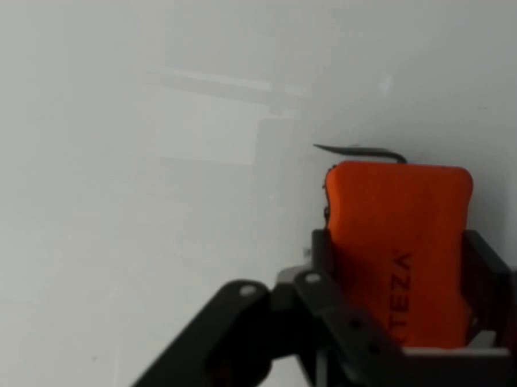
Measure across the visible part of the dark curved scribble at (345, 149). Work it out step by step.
Physical size ≈ 4.0 cm
Edge pixels: (313, 145), (404, 157)
Size in the image = √((404 - 313)² + (157 - 145)²) = 92 px
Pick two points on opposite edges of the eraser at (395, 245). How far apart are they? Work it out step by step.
Physical size ≈ 5.1 cm
Edge pixels: (327, 247), (461, 245)
Size in the image = √((461 - 327)² + (247 - 245)²) = 134 px
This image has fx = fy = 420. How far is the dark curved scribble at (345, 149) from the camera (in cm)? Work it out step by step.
Distance from the camera = focal length × physical size / size in the image = 420 × 4.0 / 92 = 18.3 cm
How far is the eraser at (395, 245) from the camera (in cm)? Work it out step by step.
Distance from the camera = focal length × physical size / size in the image = 420 × 5.1 / 134 = 16.0 cm
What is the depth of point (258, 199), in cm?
18.2
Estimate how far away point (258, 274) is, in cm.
18.2
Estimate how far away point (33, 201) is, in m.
0.17
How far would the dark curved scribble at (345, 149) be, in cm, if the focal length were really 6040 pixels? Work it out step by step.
Distance from the camera = focal length × physical size / size in the image = 6040 × 4.0 / 92 = 262.6 cm
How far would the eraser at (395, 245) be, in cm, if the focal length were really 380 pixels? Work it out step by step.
Distance from the camera = focal length × physical size / size in the image = 380 × 5.1 / 134 = 14.5 cm
